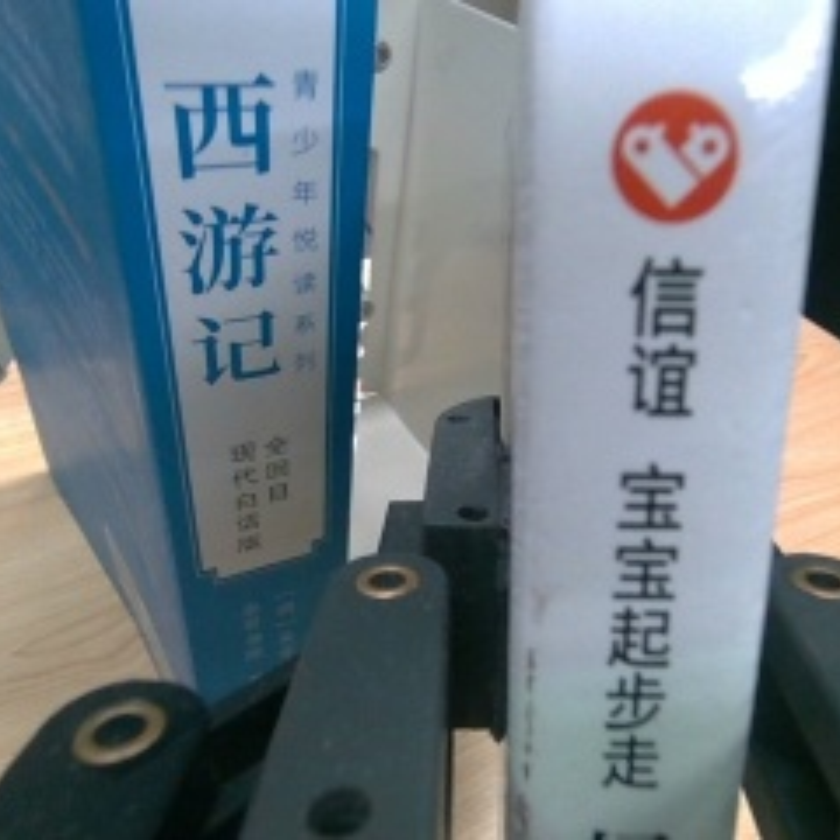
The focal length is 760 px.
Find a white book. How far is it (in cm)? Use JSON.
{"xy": [673, 96], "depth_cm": 4.8}
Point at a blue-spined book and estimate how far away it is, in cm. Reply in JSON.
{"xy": [155, 120], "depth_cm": 7.4}
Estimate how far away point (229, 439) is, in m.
0.102
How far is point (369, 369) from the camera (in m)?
0.339
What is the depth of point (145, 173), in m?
0.077
